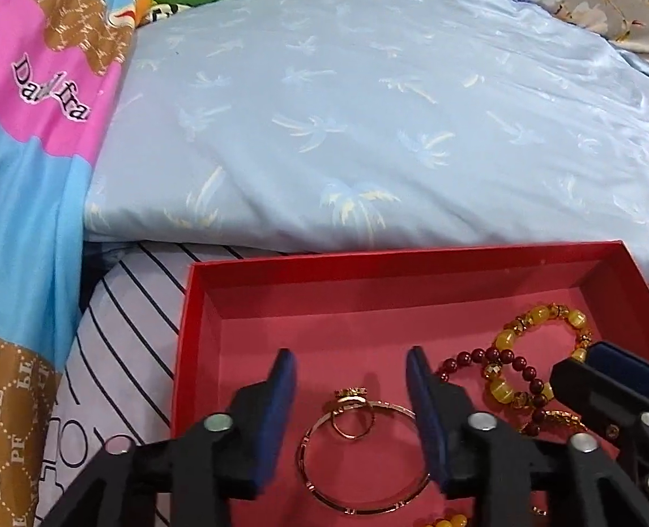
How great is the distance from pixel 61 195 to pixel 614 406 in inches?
11.79

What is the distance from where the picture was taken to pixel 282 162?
0.194 m

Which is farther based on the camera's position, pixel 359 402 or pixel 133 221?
pixel 133 221

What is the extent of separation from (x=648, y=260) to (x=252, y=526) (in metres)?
0.286

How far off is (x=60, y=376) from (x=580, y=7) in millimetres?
1169

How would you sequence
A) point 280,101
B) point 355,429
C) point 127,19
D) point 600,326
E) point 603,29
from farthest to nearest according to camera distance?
point 603,29, point 127,19, point 280,101, point 600,326, point 355,429

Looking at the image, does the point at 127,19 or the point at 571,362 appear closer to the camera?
the point at 571,362

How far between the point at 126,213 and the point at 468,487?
8.12 inches

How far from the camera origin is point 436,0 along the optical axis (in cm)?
51.4

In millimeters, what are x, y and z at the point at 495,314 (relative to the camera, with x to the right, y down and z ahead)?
(95, 29, 177)

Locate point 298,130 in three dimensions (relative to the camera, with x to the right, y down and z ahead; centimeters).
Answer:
(-1.8, -8.6, 21.4)

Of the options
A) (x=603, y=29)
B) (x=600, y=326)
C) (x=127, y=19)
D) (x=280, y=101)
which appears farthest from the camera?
(x=603, y=29)

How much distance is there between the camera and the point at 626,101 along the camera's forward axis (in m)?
0.347

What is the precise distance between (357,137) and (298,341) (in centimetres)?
13.0

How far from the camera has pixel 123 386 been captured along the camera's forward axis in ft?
0.502

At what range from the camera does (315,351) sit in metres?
0.168

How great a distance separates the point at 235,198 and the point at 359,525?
16.9 cm

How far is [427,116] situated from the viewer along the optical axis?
9.20 inches

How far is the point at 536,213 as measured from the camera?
0.182 metres

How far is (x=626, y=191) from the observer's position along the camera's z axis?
20.3cm

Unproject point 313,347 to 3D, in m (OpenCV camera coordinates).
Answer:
(-0.006, 0.042, 0.169)

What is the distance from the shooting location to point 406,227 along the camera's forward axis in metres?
0.171

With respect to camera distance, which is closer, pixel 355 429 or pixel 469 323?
pixel 355 429
